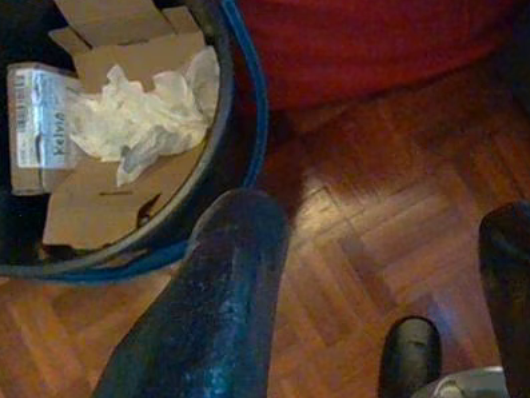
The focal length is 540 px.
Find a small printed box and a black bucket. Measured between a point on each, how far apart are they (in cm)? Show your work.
Small printed box: at (42, 123), depth ~ 53.6 cm
Black bucket: at (232, 75), depth ~ 41.4 cm
Difference across the image ~ 21.6 cm
Depth difference = 53.6 - 41.4 = 12.2 cm
Total distance = sqrt(difference across the image**2 + depth difference**2) = sqrt(21.6**2 + 12.2**2) = 24.8 cm
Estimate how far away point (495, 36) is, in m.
0.640
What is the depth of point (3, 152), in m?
0.539
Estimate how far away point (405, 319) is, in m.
0.645
